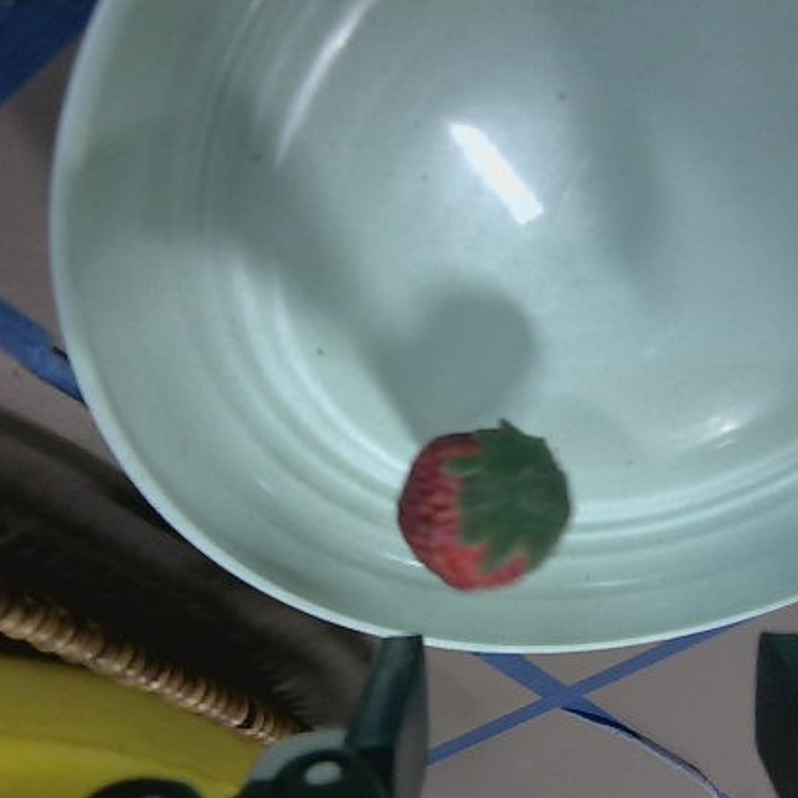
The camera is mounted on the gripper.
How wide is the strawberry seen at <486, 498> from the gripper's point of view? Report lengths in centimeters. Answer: roughly 3.2 centimeters
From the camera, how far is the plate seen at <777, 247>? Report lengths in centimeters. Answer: roughly 16.8 centimeters
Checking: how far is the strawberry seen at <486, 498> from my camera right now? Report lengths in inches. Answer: roughly 6.4 inches
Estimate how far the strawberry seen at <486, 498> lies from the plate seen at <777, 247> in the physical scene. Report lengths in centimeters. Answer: roughly 7.2 centimeters
